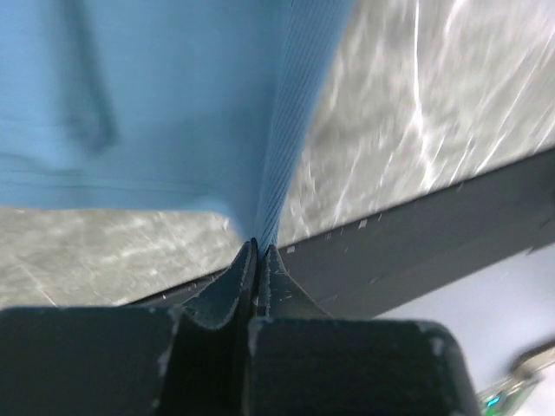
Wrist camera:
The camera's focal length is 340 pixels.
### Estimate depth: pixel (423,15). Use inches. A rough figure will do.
Its depth is about 6 inches.

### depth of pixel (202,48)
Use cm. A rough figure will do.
Estimated at 14 centimetres.

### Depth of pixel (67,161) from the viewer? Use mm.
143 millimetres, roughly.

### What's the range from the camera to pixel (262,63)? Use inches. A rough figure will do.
Roughly 6 inches from the viewpoint.

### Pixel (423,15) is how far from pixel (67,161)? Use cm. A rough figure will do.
Around 18 centimetres, point to point.

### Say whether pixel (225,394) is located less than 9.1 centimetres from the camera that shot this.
yes

